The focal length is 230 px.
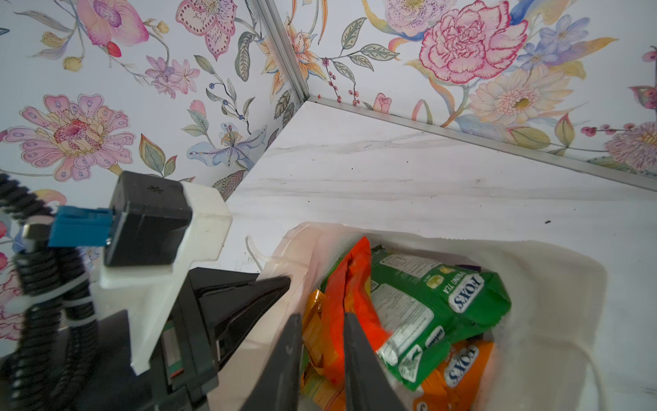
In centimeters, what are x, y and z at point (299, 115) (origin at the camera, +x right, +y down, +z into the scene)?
(-6.1, -22.4, 69.7)

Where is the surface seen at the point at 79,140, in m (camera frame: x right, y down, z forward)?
(-0.426, -0.089, 0.406)

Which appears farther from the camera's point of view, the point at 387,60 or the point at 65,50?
the point at 387,60

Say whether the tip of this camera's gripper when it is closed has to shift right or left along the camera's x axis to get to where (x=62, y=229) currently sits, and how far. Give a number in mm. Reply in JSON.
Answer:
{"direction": "left", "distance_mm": 98}

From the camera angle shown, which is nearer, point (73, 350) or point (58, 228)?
point (58, 228)

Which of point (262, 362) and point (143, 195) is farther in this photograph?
point (262, 362)

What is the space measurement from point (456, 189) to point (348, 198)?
0.21 meters

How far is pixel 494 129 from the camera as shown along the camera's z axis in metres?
0.48

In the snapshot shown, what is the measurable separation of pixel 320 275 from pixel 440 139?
1.373 feet

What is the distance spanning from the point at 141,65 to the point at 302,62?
0.39m

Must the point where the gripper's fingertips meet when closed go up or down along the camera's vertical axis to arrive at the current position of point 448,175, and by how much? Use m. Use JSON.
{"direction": "up", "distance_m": 0.086}

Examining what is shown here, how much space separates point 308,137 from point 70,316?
57.8 cm

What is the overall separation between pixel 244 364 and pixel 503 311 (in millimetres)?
227

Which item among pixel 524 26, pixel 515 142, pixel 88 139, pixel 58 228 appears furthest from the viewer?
pixel 515 142

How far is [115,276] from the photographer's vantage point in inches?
3.77

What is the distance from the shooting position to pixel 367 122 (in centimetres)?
60.0

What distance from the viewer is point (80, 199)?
0.44 metres

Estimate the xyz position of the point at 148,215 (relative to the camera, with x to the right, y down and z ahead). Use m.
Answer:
(-0.069, 0.008, 0.093)

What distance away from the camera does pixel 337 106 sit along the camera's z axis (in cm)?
68.4

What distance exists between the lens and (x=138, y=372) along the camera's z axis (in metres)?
0.12

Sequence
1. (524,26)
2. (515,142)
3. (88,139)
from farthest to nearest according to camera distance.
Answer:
(515,142) > (88,139) > (524,26)

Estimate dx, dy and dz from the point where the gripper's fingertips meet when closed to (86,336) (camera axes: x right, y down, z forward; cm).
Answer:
(-11.0, 1.3, 1.5)

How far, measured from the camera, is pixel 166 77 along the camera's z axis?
0.47 metres

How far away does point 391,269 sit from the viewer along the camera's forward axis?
0.26 metres

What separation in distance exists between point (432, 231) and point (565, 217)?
0.20 metres

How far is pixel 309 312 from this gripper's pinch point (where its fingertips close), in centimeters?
17.0

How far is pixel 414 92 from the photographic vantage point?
527 mm
